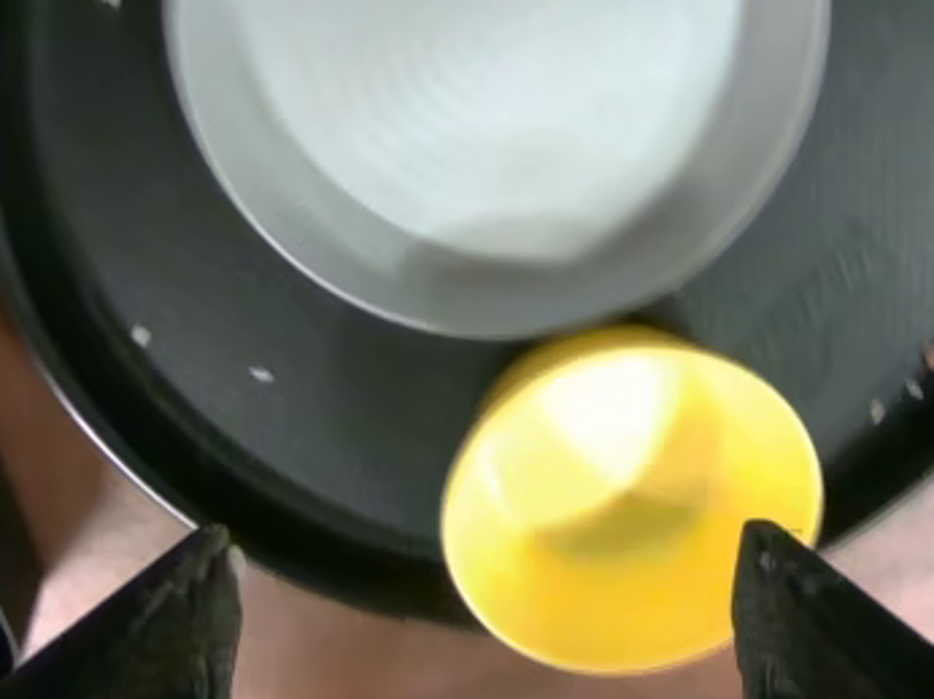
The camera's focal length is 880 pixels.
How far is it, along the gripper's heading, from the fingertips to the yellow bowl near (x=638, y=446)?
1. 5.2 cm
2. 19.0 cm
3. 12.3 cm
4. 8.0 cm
2
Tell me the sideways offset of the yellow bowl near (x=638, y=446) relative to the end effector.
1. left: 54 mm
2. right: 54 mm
2
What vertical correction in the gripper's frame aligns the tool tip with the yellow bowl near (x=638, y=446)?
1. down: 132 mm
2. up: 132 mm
1
